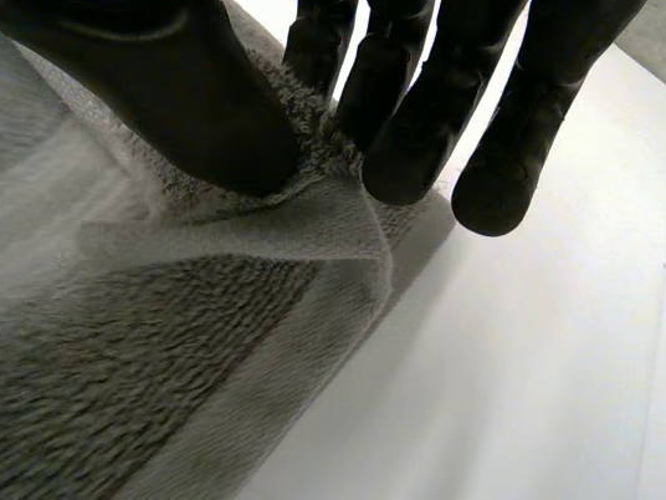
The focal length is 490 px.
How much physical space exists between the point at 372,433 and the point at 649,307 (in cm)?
18.2

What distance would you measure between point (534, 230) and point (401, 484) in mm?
146

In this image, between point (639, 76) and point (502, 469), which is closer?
point (502, 469)

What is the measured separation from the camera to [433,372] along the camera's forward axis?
0.172 metres

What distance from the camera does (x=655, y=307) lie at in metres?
0.253

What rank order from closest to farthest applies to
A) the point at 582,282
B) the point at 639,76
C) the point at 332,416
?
1. the point at 332,416
2. the point at 582,282
3. the point at 639,76

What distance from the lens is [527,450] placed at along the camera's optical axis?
172 mm

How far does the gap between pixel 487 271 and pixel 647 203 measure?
175mm

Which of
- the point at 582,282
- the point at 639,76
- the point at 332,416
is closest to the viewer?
the point at 332,416

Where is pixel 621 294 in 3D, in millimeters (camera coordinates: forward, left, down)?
(245, -146, 22)

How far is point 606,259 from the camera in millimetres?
256

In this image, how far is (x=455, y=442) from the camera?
162mm

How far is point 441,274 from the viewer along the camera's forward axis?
19.8 cm

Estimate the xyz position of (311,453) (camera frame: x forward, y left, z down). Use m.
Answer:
(0.141, 0.006, 0.058)

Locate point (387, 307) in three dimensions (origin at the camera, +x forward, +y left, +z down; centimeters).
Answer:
(17.8, -2.0, 2.1)

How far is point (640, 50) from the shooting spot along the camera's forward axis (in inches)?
18.99

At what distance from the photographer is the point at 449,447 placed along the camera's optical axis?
0.525 feet

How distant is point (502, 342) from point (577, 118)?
21.7 cm

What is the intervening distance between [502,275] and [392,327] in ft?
0.220

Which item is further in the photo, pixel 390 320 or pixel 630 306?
pixel 630 306

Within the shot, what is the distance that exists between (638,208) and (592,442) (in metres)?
0.177

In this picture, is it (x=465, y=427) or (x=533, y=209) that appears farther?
(x=533, y=209)

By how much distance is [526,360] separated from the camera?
0.194 m
